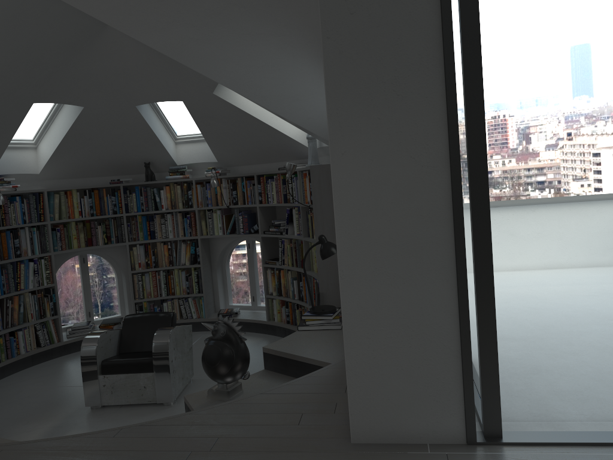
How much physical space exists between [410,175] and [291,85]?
1615mm

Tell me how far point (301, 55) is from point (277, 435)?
7.30ft

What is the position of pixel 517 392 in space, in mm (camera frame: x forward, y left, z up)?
(2888, -1148, -971)

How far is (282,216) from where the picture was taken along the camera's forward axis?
267 inches

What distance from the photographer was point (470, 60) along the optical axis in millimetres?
2290

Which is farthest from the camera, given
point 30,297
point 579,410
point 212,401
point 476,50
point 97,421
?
point 30,297

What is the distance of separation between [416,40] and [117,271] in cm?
617

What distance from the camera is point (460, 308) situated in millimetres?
2344

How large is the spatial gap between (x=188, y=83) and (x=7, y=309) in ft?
10.8

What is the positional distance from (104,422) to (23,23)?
339cm

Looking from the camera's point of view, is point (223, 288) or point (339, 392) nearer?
point (339, 392)

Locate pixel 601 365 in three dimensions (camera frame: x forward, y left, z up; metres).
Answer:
(3.17, -1.77, -0.90)

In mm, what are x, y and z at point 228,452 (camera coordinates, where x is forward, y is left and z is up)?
(2488, 366, -1117)

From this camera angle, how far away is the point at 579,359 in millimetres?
3295

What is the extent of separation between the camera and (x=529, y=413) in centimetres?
264

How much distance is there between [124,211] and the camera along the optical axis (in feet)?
22.7

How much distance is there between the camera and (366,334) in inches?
95.7

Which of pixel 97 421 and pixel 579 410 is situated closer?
pixel 579 410

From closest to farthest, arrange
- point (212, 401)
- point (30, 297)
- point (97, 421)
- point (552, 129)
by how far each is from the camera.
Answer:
1. point (212, 401)
2. point (97, 421)
3. point (30, 297)
4. point (552, 129)

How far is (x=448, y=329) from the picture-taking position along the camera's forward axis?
7.78 ft

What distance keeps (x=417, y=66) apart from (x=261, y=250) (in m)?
4.62

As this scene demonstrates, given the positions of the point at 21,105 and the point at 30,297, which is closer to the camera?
the point at 21,105

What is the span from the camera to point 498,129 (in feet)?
58.2
